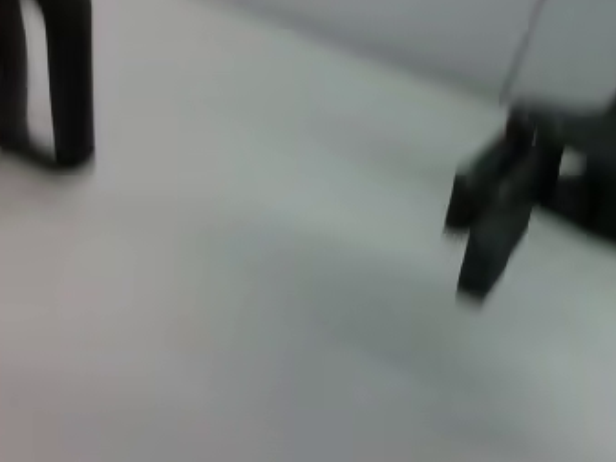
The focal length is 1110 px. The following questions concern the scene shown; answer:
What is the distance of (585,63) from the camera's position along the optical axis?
2.751ft

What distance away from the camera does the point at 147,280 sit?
46.1cm

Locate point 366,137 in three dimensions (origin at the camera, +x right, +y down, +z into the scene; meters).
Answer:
(0.036, -0.057, 0.677)

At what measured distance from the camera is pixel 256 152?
0.611m

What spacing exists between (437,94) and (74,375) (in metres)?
0.464

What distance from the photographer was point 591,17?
2.704 ft

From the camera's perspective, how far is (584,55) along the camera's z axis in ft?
2.744

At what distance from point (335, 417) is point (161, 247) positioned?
0.406 ft

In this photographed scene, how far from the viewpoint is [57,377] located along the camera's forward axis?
38.8 centimetres

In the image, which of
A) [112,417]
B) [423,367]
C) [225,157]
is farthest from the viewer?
[225,157]

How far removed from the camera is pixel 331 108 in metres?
0.705

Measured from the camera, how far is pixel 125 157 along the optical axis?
21.99 inches

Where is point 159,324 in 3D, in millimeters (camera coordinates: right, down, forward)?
(-56, 36, 434)

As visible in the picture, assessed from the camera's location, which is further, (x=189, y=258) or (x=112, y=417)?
(x=189, y=258)

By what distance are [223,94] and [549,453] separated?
333 millimetres

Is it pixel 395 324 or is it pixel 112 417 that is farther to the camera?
pixel 395 324

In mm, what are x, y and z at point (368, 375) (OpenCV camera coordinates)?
(24, 57, 442)

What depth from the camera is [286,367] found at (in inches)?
16.94

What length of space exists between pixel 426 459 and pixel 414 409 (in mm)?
29

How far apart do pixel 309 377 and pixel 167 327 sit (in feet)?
0.189

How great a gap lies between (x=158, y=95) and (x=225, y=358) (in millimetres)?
259

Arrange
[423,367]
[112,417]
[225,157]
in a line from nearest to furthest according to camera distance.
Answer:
1. [112,417]
2. [423,367]
3. [225,157]

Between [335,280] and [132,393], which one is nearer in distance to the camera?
[132,393]
